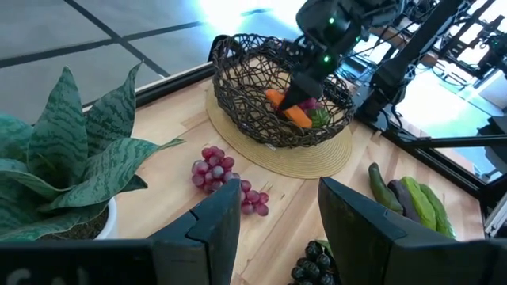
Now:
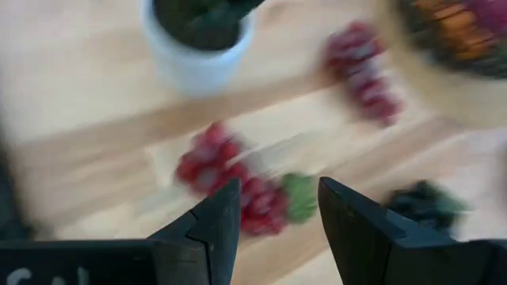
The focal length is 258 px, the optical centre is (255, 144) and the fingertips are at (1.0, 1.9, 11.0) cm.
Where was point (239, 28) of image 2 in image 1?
[108, 211]
